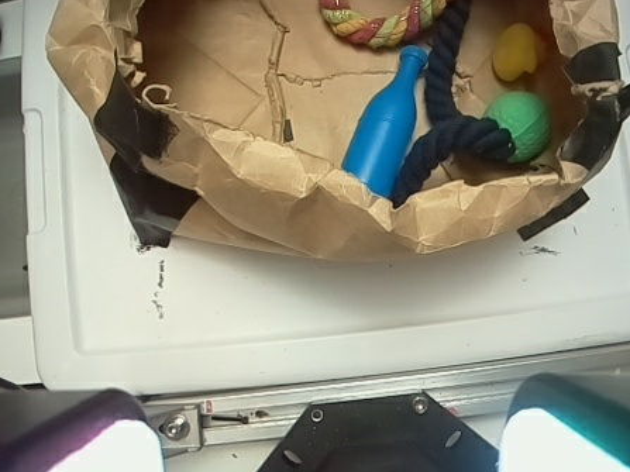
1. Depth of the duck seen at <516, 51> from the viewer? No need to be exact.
Its depth is about 28 cm.
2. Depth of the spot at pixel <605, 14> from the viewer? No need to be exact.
Its depth is about 20 cm.
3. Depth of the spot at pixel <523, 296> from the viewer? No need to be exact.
Its depth is about 28 cm.
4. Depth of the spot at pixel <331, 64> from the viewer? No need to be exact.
Its depth is about 30 cm.
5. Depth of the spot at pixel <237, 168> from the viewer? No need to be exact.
Its depth is about 18 cm.
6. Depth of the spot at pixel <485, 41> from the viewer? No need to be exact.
Its depth is about 30 cm.
